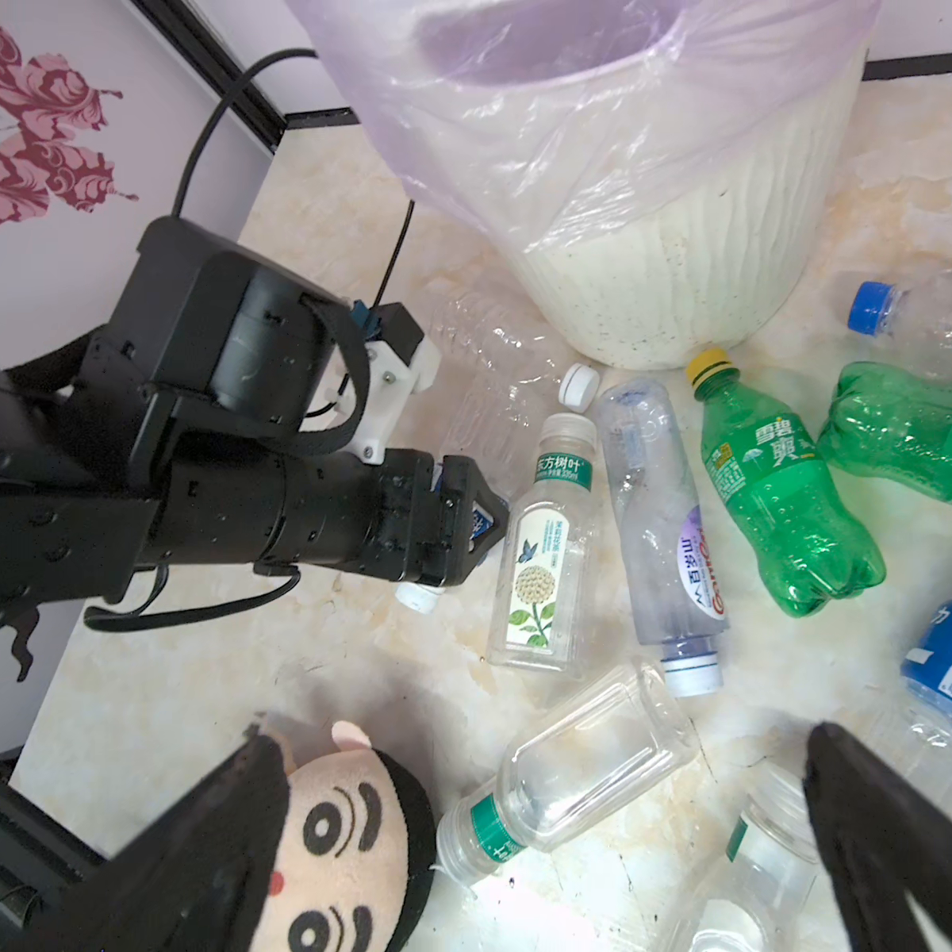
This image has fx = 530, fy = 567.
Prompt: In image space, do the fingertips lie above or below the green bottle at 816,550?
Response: In the photo, the fingertips are below the green bottle at 816,550.

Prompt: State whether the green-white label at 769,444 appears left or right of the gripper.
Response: I'd say right.

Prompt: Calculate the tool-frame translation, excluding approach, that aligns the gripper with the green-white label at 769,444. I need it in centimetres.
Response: It's 13.2 centimetres right and 4.5 centimetres down.

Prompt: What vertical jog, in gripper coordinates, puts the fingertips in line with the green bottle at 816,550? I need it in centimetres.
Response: Move the gripper 8.2 centimetres down.

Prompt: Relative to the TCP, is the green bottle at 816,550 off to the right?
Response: yes

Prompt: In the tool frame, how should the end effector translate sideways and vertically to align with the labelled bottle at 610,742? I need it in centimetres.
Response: You'd move 3.8 centimetres right and 16.9 centimetres down.

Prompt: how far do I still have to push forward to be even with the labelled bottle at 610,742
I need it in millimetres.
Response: Approx. 127 millimetres.

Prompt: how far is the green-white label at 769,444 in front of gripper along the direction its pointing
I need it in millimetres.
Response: That'd be 210 millimetres.

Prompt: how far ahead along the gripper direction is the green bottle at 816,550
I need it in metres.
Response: It's 0.167 metres.

